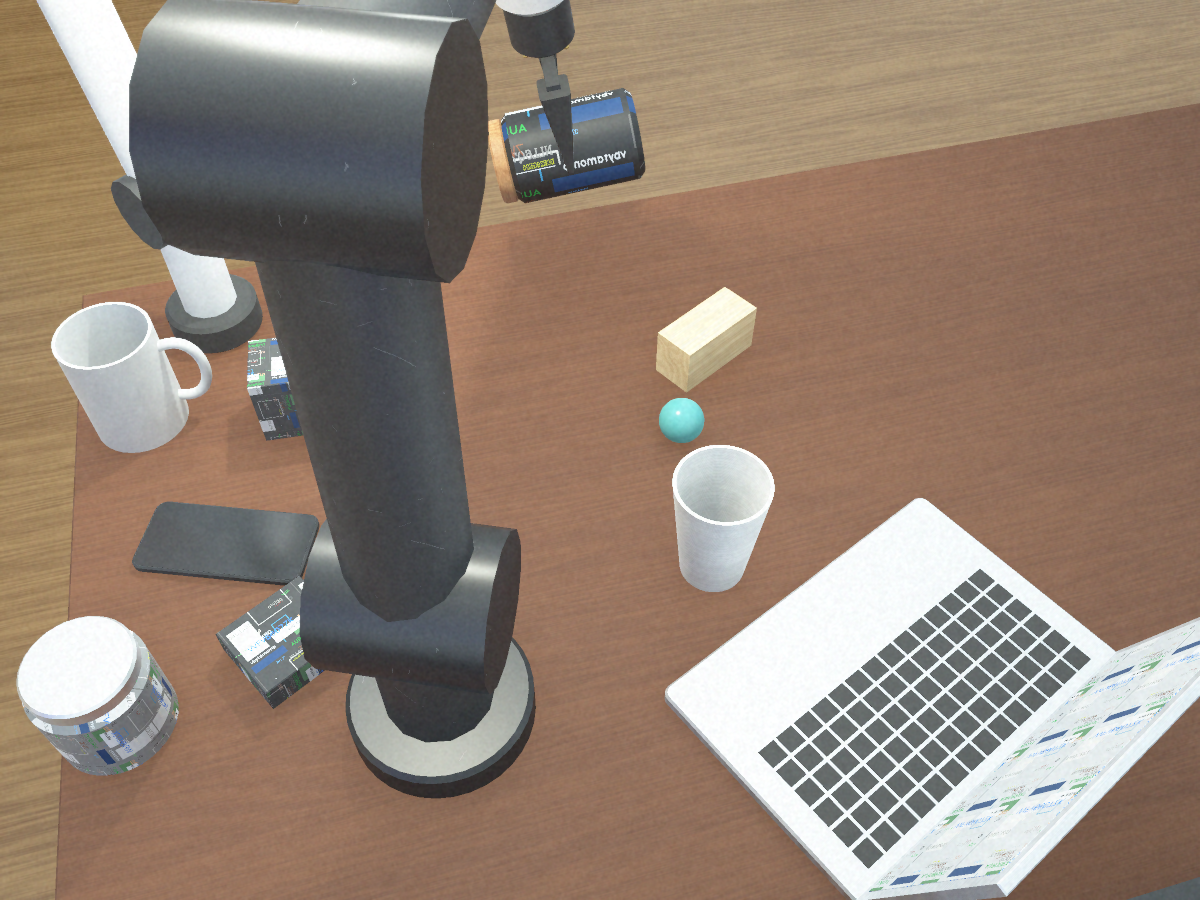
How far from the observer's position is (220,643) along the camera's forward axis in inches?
34.39

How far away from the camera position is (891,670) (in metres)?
0.86

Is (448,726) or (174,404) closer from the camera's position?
(448,726)

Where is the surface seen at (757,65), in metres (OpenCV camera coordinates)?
(0.412, -1.005, 2.817)

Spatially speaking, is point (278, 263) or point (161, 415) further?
point (161, 415)

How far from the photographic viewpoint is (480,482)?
0.99 metres

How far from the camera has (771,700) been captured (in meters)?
0.84

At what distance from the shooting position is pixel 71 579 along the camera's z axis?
927 mm

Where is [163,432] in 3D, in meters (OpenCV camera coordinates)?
(-0.411, -0.016, 1.015)

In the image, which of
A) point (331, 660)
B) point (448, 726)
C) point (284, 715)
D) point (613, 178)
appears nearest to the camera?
point (331, 660)

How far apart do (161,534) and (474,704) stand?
14.02 inches

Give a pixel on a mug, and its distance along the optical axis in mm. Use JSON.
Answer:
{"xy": [132, 385], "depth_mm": 959}

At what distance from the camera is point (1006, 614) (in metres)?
0.89

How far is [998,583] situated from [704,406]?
0.32 metres

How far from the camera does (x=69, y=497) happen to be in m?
1.92

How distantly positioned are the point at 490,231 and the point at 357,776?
25.42 inches

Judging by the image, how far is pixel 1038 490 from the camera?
3.244 ft

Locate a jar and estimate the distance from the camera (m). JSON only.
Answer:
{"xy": [97, 695], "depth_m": 0.753}

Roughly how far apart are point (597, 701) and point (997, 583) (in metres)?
0.35
